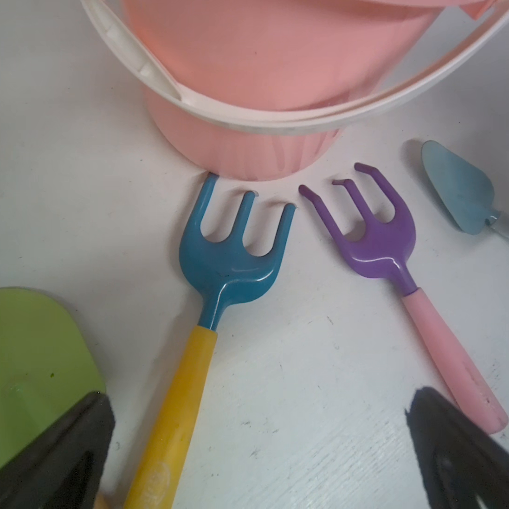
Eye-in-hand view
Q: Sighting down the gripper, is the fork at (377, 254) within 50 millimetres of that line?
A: No.
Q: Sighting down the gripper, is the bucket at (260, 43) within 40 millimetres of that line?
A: No.
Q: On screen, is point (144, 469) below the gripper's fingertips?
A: Yes.
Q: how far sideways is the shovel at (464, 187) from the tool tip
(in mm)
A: 195 right
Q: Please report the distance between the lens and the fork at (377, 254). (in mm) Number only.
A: 245
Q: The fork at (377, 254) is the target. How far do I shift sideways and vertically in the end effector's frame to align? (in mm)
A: 90 right, 41 down
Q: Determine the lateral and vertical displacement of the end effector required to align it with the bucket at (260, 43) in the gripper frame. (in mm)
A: 1 left, 93 up
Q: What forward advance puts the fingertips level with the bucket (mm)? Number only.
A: 80
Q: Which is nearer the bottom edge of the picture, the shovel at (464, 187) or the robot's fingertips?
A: The robot's fingertips.
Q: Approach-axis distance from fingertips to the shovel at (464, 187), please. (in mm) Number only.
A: 222
